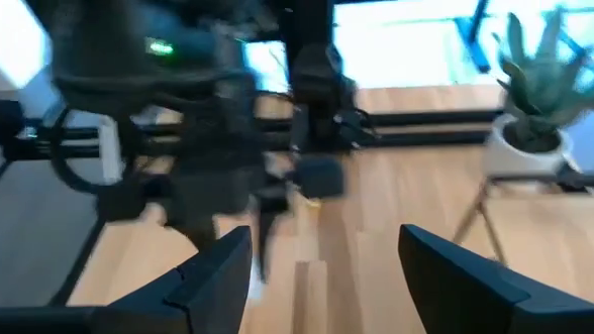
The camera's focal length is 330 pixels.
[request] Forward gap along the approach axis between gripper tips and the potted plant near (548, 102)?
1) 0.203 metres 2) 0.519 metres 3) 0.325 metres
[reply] 3
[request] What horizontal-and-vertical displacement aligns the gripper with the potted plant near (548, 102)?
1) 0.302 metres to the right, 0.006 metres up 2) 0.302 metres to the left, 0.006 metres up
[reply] 1
